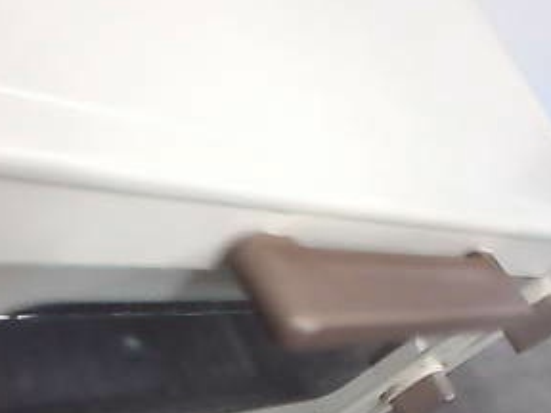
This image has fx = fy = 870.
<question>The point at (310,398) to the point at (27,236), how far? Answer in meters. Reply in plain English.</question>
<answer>Close to 0.247 meters.</answer>
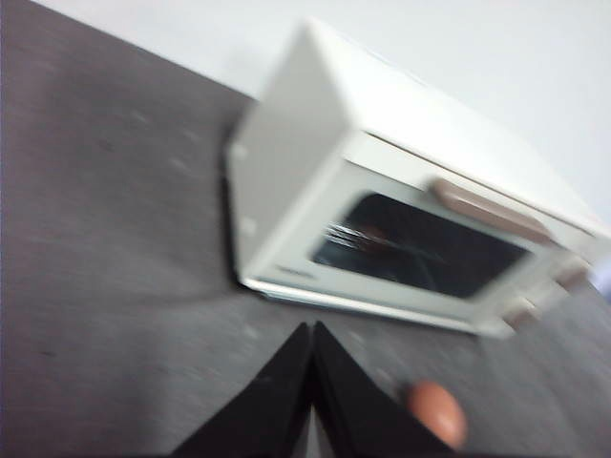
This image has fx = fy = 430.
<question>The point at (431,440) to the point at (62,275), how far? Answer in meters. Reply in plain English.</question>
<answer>Close to 0.326 meters.</answer>
